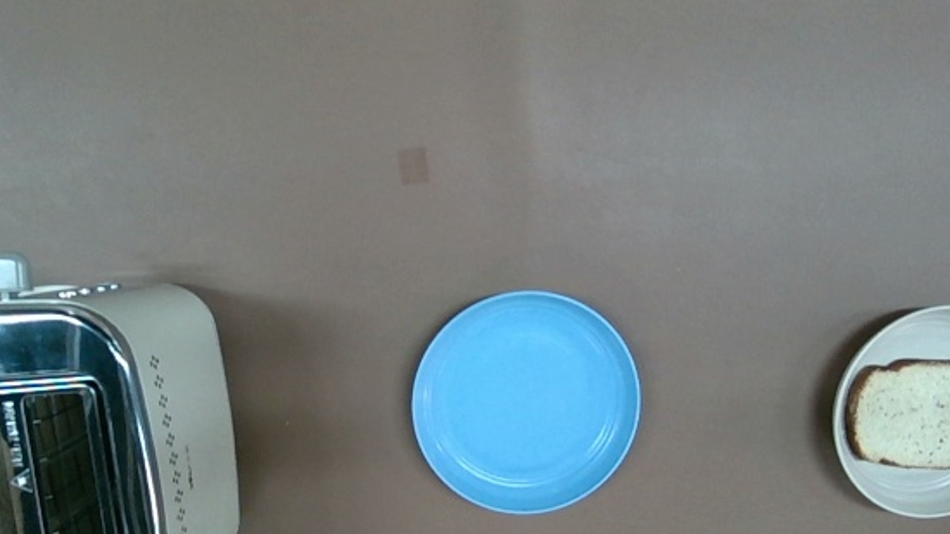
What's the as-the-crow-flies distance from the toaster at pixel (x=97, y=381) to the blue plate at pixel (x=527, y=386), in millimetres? 338 millimetres.
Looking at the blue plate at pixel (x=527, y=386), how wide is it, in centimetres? 19.8 centimetres.
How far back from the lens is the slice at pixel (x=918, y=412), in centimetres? 60.4 centimetres.
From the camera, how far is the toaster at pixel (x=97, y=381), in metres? 0.399 metres.
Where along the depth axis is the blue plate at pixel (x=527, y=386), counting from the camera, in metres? 0.592 metres.
